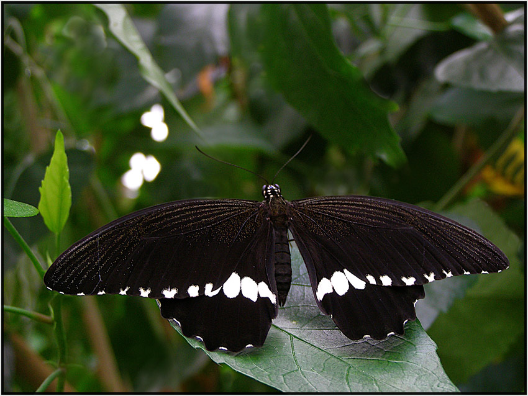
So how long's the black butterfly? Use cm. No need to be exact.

9 centimeters

